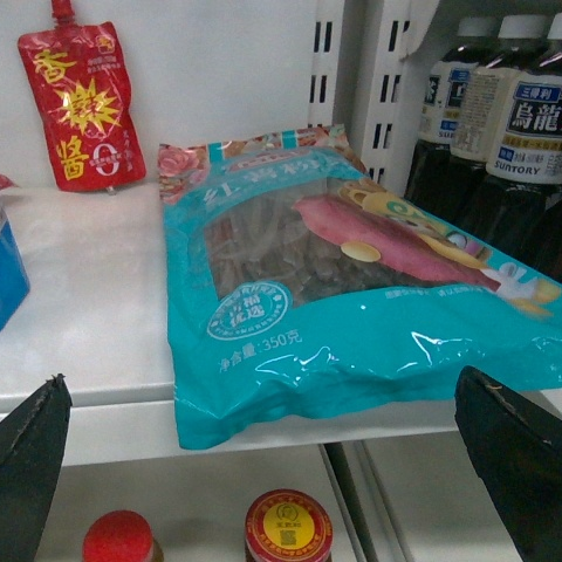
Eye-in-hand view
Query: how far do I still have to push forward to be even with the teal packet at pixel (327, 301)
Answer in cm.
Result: Approx. 11.3 cm.
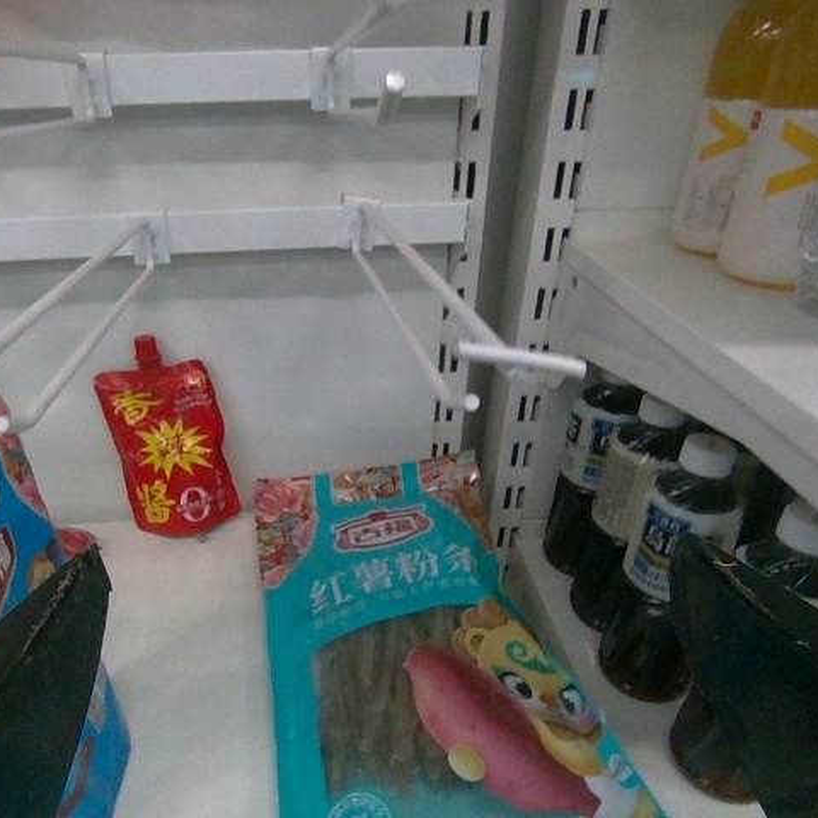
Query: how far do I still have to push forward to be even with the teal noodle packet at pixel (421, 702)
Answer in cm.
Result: Approx. 18.5 cm.
